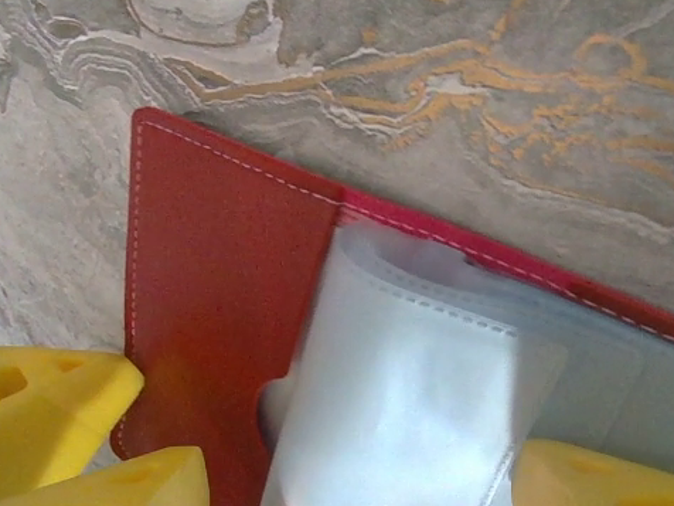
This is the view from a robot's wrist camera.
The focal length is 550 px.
**the point at (14,279) or the point at (453,374) nearer to camera**
the point at (453,374)

**the point at (336,143) or the point at (572,75) nearer to camera**
the point at (572,75)

**the point at (213,187) or the point at (523,99) nearer to camera**
the point at (523,99)

